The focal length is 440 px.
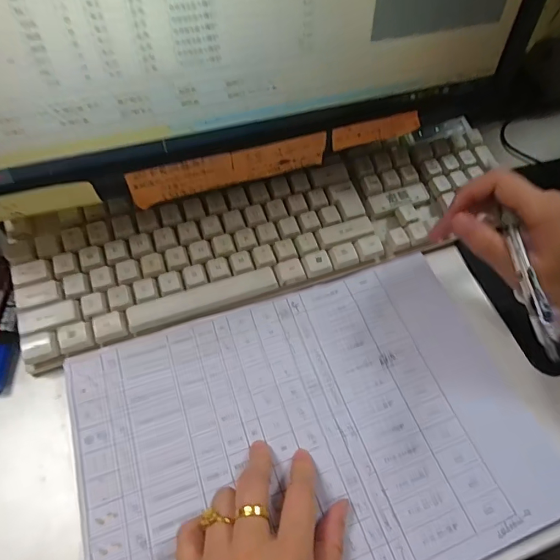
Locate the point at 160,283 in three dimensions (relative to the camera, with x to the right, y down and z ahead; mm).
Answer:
(-91, 2, 341)

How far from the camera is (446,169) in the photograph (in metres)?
0.391

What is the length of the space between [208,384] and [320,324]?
9.6 cm

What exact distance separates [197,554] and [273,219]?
0.777 ft

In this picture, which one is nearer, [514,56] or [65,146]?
[65,146]

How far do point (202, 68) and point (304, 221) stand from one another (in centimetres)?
14.6

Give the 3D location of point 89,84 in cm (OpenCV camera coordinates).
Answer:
(-11.3, -11.7, 25.9)

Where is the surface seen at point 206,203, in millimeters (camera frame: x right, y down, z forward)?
(-61, -64, 366)

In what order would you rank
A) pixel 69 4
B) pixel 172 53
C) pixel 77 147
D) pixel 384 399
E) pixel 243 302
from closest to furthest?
pixel 69 4 < pixel 172 53 < pixel 77 147 < pixel 384 399 < pixel 243 302

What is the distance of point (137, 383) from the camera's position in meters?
0.322

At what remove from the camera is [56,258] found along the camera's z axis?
34.0 centimetres

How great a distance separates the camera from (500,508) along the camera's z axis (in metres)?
0.276

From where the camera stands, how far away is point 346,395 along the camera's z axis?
0.322 metres

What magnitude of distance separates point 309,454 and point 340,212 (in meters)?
0.193

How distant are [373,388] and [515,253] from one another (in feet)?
0.448

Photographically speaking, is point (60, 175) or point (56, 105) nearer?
point (56, 105)

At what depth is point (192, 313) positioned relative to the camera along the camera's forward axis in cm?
34.4

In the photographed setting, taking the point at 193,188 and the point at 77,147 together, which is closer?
the point at 77,147

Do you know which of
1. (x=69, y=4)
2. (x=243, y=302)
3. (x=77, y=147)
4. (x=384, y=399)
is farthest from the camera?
(x=243, y=302)

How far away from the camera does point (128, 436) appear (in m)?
0.305

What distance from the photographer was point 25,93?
0.254 m

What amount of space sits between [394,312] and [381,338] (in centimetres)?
2.5

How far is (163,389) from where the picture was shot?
0.322 meters
